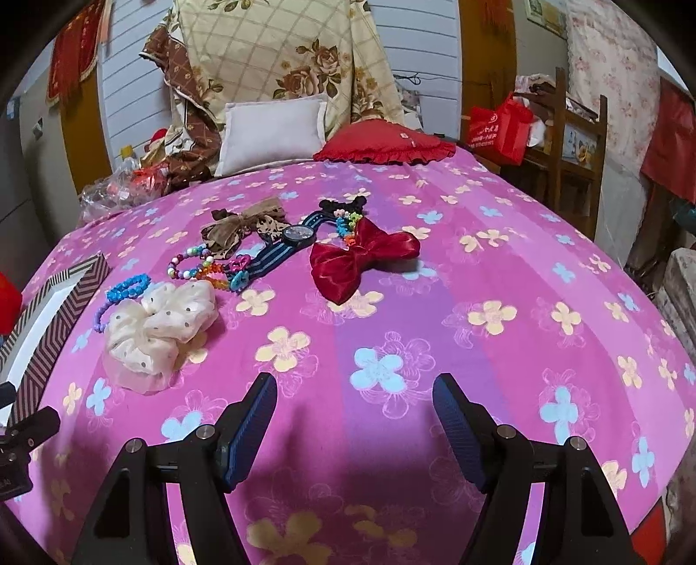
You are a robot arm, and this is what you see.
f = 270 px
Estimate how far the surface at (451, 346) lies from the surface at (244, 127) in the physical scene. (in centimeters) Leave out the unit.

104.7

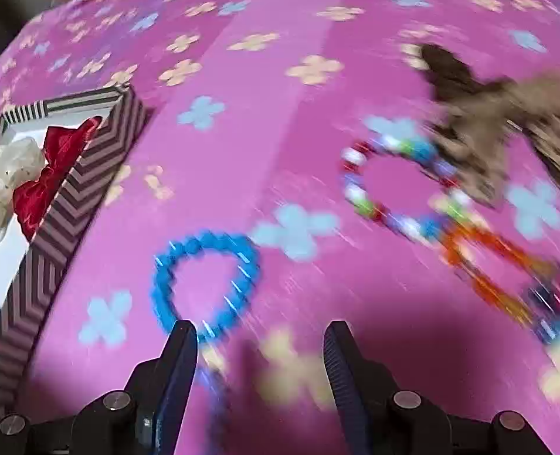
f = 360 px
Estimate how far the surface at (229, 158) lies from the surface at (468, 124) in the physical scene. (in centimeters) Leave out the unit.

14.7

